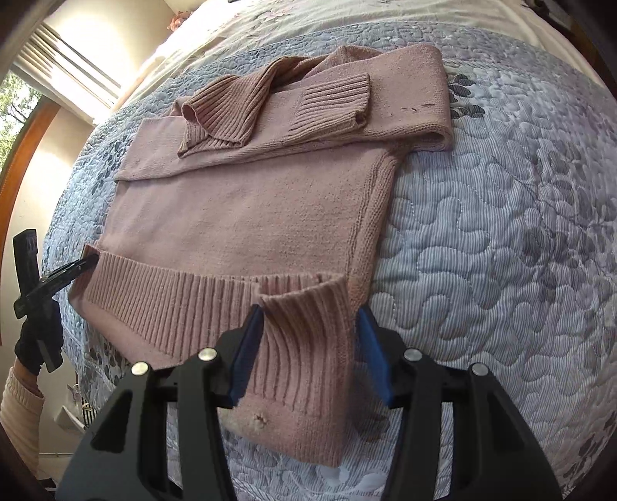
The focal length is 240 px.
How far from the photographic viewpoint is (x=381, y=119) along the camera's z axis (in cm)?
16.5

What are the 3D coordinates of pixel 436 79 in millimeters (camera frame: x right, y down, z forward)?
(117, -161, 150)

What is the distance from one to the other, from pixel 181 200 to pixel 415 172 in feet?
0.813

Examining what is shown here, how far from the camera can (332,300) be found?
0.113 metres

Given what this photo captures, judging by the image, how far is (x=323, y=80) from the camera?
215 mm

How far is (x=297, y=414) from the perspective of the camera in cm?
11.0

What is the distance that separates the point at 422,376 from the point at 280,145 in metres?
0.201

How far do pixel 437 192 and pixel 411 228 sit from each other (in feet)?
0.108

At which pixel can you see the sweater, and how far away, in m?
[246,215], 0.195 m

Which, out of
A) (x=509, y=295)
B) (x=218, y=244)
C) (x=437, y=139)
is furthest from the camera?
(x=218, y=244)

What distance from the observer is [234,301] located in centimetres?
14.4

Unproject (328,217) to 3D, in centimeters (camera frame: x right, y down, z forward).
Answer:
(1.2, -2.4, 15.7)

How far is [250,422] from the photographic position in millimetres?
122

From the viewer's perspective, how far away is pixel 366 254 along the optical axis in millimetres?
135

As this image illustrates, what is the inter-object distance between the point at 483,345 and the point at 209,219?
248 millimetres

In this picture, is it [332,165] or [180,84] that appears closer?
[332,165]

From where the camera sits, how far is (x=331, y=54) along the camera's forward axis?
0.714 feet

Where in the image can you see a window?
[15,96]

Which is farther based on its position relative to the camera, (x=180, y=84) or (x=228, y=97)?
(x=180, y=84)
